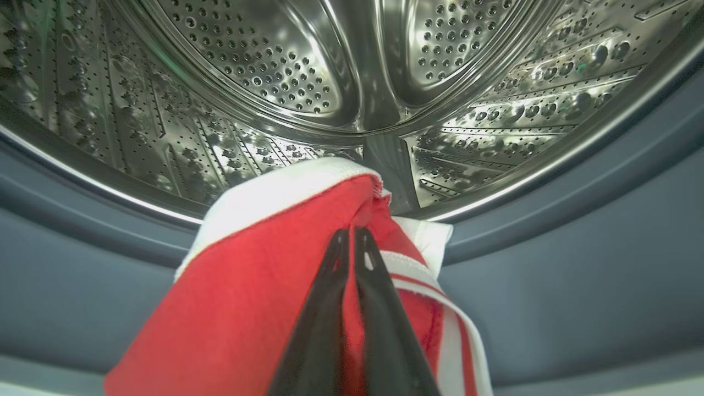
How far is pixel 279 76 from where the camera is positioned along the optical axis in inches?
14.34

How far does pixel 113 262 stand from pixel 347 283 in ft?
0.404

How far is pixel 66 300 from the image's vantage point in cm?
10.5

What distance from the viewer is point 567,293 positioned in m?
0.094

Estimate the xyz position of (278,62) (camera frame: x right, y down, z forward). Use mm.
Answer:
(-97, -169, 350)

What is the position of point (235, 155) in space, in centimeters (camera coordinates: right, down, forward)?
(-14.6, -4.5, 33.3)

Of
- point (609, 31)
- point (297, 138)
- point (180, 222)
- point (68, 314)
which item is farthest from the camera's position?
point (297, 138)

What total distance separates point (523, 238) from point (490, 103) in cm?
25.4

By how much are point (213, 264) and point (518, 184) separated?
14.3cm

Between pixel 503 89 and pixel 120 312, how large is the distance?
384 mm

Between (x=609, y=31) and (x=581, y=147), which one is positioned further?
(x=609, y=31)

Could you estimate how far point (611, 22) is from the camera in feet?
0.705

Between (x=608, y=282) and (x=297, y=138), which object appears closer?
(x=608, y=282)

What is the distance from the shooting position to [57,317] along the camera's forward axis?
0.099 meters

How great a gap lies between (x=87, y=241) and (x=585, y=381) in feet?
0.674

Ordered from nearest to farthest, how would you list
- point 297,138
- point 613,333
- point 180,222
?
point 613,333 < point 180,222 < point 297,138

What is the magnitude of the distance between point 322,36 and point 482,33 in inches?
7.49

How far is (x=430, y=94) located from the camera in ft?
1.171

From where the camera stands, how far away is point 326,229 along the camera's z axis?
10.7 centimetres

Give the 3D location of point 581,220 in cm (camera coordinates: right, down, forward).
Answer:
(9.0, 1.1, 10.3)

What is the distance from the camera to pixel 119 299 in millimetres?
116

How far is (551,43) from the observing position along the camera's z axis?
10.54 inches

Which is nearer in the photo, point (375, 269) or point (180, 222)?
point (375, 269)
